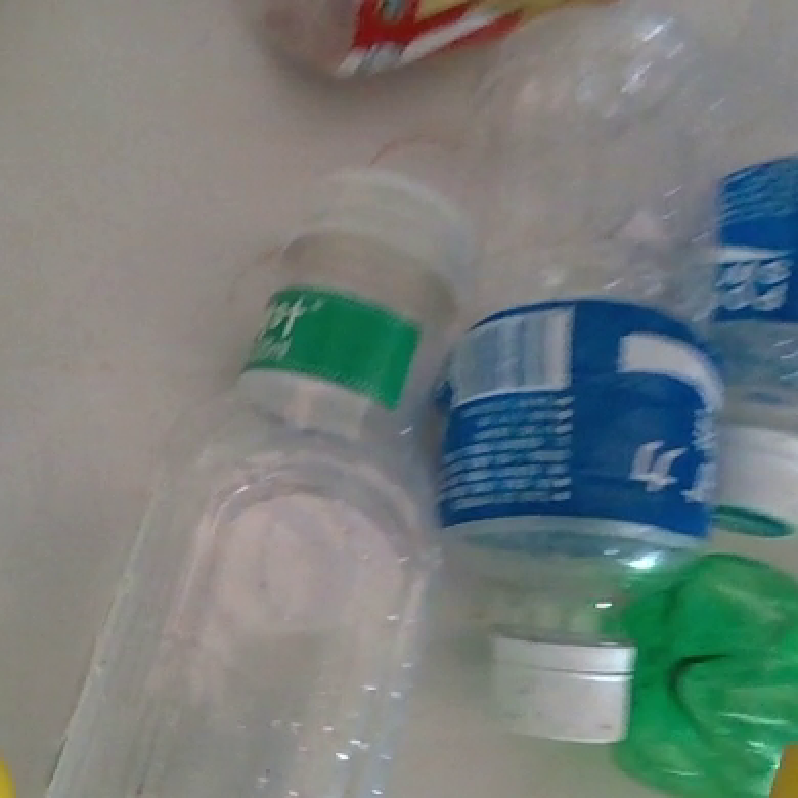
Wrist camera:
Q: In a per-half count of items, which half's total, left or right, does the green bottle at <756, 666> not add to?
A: Left
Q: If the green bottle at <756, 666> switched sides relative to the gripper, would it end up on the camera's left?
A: Yes
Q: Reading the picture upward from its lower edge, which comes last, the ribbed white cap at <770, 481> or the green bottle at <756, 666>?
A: The ribbed white cap
